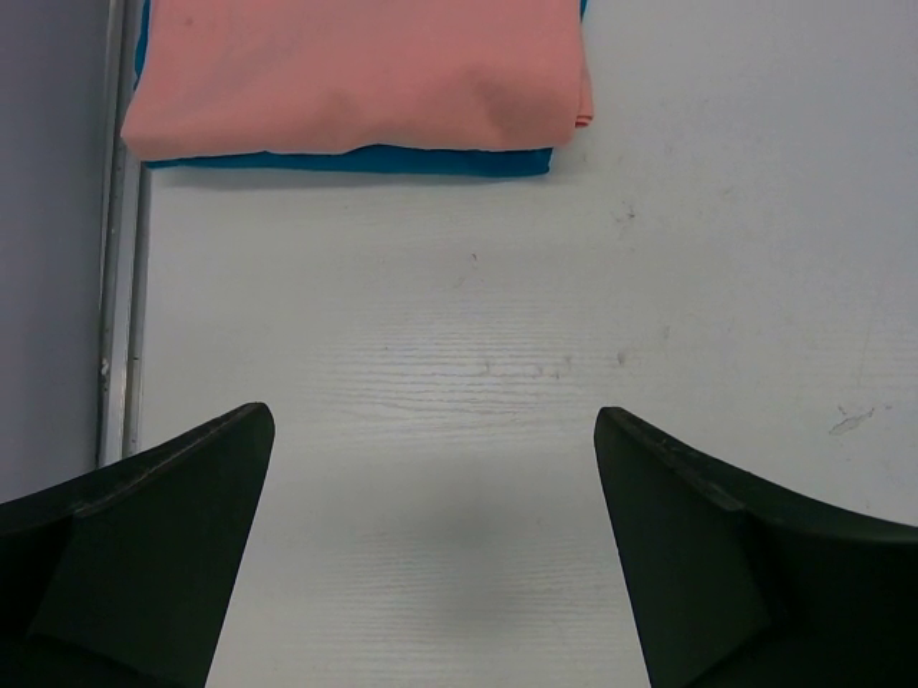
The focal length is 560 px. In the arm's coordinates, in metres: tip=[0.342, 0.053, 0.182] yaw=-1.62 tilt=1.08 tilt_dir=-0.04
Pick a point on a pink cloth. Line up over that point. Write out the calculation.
Pink cloth: pixel (244, 75)
Spot straight below the gripper: (447, 441)
Offset right in the picture ≈ -0.104 m
Offset up in the picture ≈ 0.182 m
Picture right, in the arm's axes = (cos(yaw), sin(yaw)) = (cos(-1.62), sin(-1.62)) = (-0.049, -0.999)
Picture up, in the arm's axes = (-sin(yaw), cos(yaw)) = (0.999, -0.049)
Move = offset right × picture right + offset up × picture up = -0.104 × (-0.049, -0.999) + 0.182 × (0.999, -0.049) = (0.187, 0.095) m
Target = tip + move = (0.342, 0.053) + (0.187, 0.095) = (0.529, 0.148) m
Length of the move = √(0.187² + 0.095²) = 0.210 m
Lined up before moving (within 0.02 m)? 0.210 ≥ 0.02, so no
